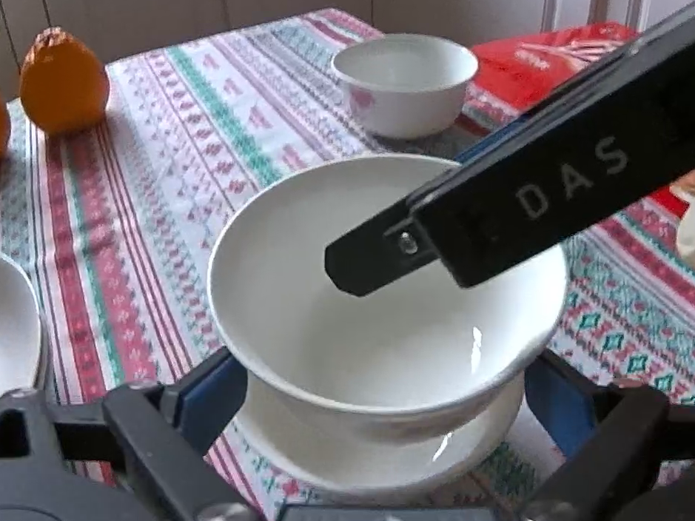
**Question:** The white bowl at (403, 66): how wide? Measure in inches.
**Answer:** 3.3 in

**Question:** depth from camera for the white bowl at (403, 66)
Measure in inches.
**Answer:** 17.5 in

